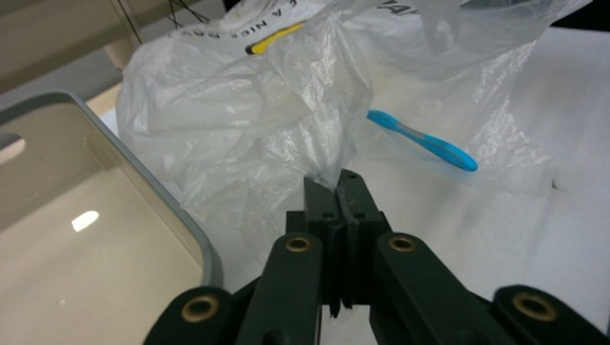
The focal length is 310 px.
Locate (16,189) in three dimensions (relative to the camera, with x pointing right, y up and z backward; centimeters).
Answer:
(-25.7, -1.4, -27.7)

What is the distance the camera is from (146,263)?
0.238 m

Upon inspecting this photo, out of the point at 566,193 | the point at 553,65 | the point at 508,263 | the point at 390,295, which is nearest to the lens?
the point at 390,295

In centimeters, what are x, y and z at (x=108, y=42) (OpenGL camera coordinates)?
(-90.4, 60.1, -142.6)

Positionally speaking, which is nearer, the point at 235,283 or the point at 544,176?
the point at 235,283

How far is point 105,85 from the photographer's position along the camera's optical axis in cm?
184.5

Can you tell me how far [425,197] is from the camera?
250 millimetres

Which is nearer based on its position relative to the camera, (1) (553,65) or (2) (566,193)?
(2) (566,193)

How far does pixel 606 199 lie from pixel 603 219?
0.065 ft

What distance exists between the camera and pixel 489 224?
22.8 cm

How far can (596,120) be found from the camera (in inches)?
11.05

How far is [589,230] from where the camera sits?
8.47 inches

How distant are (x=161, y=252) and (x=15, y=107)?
6.73 inches

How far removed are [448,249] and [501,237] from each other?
0.129 feet

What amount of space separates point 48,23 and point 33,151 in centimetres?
135.7

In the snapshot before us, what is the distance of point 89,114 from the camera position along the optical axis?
0.233m

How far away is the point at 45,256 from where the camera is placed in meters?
0.253
